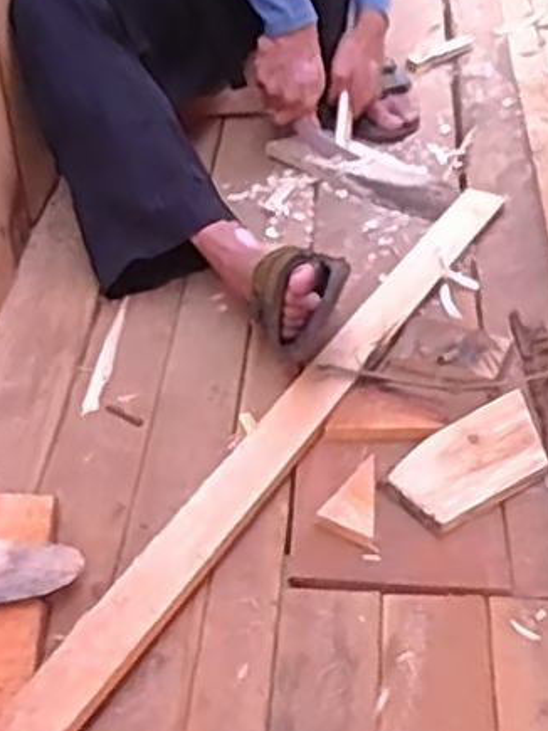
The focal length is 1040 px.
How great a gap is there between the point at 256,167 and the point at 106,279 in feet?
1.093

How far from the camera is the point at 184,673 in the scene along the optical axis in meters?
0.840

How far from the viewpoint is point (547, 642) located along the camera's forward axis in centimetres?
85.1

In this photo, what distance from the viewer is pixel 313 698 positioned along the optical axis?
0.819 metres

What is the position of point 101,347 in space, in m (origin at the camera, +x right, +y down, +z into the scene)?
(-0.192, -0.020, 1.151)

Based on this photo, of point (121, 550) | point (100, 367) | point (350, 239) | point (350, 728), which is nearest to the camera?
point (350, 728)

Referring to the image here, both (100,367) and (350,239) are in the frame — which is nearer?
(100,367)

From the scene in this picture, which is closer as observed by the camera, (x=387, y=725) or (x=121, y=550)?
(x=387, y=725)

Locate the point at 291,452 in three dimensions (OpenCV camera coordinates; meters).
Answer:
(0.017, 0.085, 0.999)

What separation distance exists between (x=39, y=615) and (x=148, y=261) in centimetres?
46.8

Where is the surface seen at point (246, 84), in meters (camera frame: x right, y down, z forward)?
(-0.041, -0.400, 1.509)

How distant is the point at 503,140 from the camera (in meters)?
1.478

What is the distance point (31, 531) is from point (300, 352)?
1.068 feet

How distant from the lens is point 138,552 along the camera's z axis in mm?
927

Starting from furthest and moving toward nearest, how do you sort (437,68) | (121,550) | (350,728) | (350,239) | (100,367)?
(437,68) → (350,239) → (100,367) → (121,550) → (350,728)

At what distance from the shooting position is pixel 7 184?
124.3 centimetres

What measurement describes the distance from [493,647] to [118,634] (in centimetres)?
30.8

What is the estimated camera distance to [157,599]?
85.4 centimetres

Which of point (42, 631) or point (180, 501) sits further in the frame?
point (180, 501)

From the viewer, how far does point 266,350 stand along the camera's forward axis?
113.8 centimetres

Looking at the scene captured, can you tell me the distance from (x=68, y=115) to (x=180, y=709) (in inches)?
28.40

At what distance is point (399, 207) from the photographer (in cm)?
134.5

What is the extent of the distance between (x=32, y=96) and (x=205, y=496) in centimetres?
57.8
